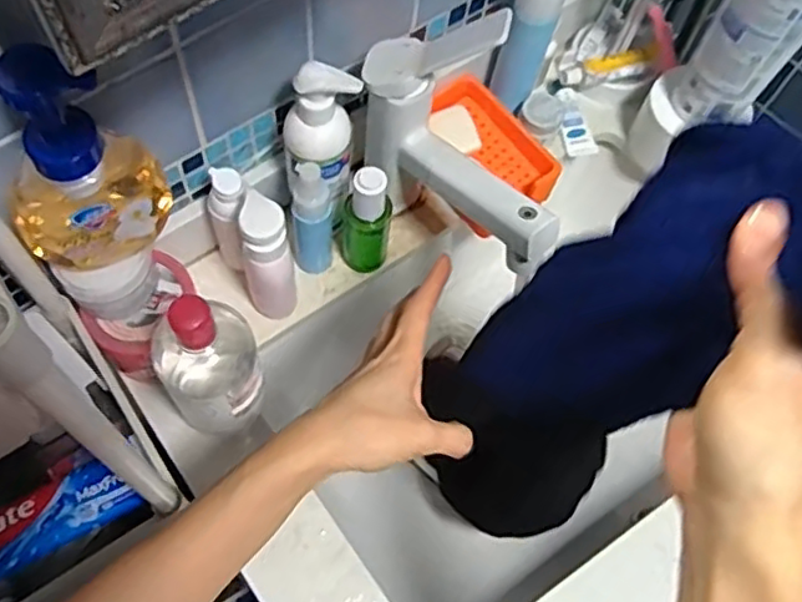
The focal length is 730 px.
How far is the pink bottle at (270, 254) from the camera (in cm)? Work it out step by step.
Edge pixels: (256, 190), (270, 319)
Actual size ≈ 10.3 cm
Size in pixels = √((270 − 256)² + (319 − 190)²) = 130 px
Distance from the camera = focal length × actual size / size in pixels = 730 × 10.3 / 130 = 57.8 cm
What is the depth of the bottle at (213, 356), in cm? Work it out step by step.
Edge pixels: (206, 299), (206, 433)
Actual size ≈ 9.6 cm
Size in pixels = 433 − 299 = 134 px
Distance from the camera = focal length × actual size / size in pixels = 730 × 9.6 / 134 = 52.3 cm
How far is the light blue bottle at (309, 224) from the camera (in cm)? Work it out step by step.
Edge pixels: (312, 163), (312, 274)
Actual size ≈ 9.1 cm
Size in pixels = 274 − 163 = 111 px
Distance from the camera = focal length × actual size / size in pixels = 730 × 9.1 / 111 = 59.8 cm
